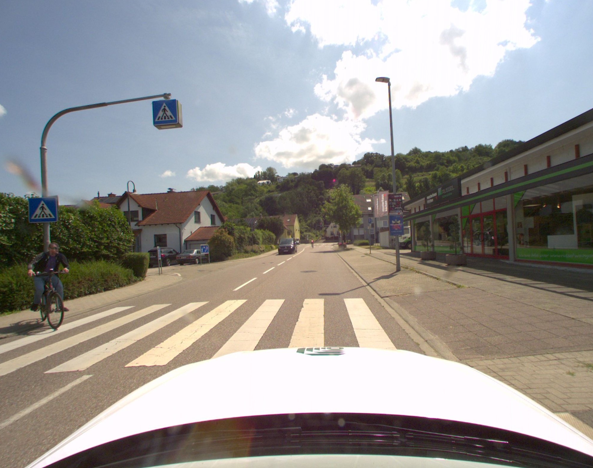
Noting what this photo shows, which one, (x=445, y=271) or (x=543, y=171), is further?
(x=445, y=271)

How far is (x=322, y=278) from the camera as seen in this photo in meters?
11.2

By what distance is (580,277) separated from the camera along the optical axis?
758cm

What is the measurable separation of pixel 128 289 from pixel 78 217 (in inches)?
125

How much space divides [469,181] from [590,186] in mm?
5815

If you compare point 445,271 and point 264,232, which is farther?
point 264,232

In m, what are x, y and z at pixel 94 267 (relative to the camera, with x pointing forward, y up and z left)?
(10.84, -1.18, 7.16)

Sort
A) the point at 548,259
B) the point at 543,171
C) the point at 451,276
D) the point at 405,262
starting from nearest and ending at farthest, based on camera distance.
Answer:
the point at 543,171, the point at 451,276, the point at 548,259, the point at 405,262

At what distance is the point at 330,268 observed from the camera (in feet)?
49.9

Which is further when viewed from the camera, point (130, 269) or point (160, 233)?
point (160, 233)

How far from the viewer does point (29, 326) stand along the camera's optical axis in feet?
20.8

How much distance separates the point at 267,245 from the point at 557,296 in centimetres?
3673

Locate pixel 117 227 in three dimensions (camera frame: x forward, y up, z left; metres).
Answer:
(12.96, 0.26, 7.61)

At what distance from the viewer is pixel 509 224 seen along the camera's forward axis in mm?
11807

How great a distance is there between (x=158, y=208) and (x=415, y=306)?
3316cm

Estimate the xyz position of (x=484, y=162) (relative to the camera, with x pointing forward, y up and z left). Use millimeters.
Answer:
(12219, 3105, -8354)

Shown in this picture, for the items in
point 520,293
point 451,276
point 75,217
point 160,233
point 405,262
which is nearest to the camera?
point 520,293

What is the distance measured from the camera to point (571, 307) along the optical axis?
468 cm

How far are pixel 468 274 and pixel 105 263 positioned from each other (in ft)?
42.9

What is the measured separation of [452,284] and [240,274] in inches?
366

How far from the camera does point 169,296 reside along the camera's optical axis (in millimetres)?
8985

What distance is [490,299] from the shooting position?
18.9ft

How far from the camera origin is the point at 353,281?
10.2 meters
